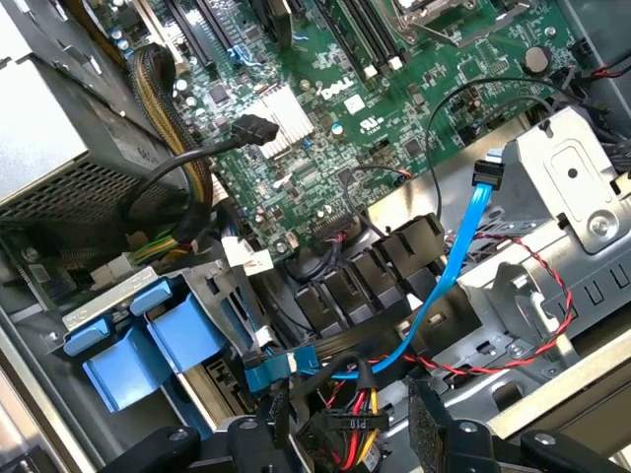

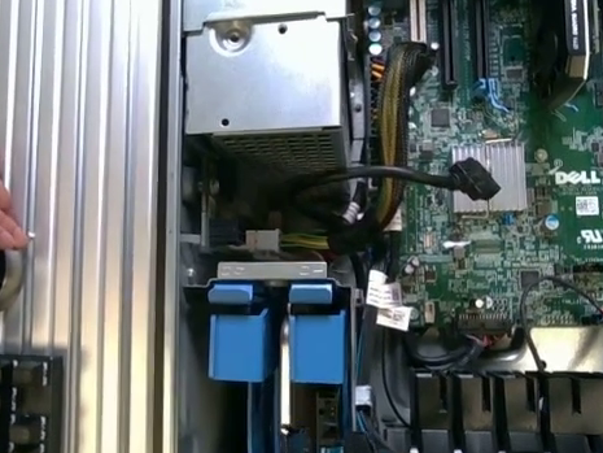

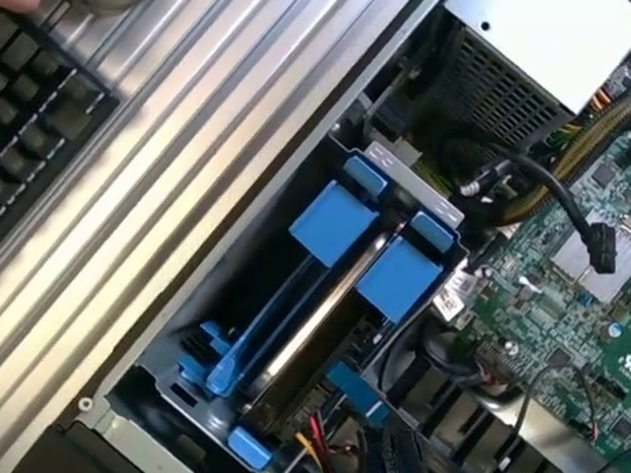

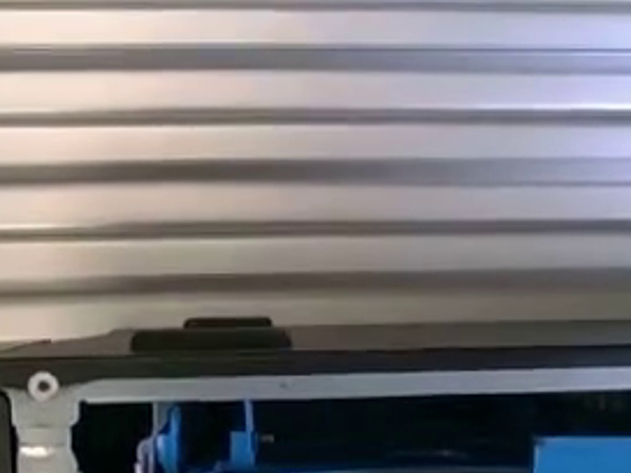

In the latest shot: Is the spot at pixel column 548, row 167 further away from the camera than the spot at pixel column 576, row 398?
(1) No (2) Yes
2
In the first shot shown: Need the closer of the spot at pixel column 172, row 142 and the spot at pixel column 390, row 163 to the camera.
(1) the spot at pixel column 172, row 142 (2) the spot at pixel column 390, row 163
1
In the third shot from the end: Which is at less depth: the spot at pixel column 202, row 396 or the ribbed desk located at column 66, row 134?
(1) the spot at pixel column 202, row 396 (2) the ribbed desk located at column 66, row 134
1
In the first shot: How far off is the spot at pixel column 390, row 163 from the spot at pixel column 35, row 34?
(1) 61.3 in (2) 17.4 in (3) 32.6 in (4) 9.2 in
4
